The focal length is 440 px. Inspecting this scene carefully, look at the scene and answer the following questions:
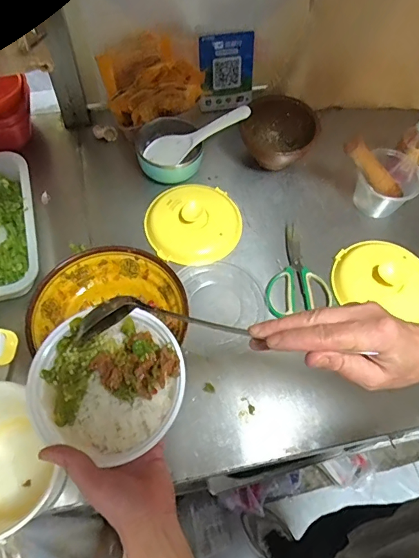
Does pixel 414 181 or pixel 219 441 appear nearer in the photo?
pixel 219 441

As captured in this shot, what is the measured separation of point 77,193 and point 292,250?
19.56 inches

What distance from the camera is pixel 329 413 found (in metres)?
0.664

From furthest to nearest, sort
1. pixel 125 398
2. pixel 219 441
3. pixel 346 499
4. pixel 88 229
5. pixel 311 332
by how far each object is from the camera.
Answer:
pixel 346 499 → pixel 88 229 → pixel 219 441 → pixel 125 398 → pixel 311 332

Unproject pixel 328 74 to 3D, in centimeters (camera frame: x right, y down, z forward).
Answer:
(28.4, -48.8, 106.0)

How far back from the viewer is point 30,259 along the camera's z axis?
2.333 ft

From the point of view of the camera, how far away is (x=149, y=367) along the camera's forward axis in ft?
1.560

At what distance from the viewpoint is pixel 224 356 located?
677mm

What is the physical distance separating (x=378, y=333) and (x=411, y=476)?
48.05 inches

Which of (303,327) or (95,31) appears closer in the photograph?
(303,327)

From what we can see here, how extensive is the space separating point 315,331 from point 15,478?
1.586 feet

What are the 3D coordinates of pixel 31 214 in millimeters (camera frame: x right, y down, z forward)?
(-295, -106, 737)

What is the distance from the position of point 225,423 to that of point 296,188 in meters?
0.469

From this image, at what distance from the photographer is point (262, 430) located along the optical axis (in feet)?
2.133

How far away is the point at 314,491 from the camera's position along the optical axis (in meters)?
1.275

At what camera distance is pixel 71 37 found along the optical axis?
83.3 centimetres

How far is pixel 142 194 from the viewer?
990 millimetres

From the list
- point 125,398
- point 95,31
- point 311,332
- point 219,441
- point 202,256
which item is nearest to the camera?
point 311,332

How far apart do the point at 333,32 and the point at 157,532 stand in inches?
39.95

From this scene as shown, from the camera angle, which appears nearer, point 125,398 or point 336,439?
point 125,398

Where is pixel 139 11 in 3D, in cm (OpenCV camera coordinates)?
(-13.8, -52.9, 87.9)

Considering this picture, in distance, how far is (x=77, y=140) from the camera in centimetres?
93.1

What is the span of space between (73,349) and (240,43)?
710 mm
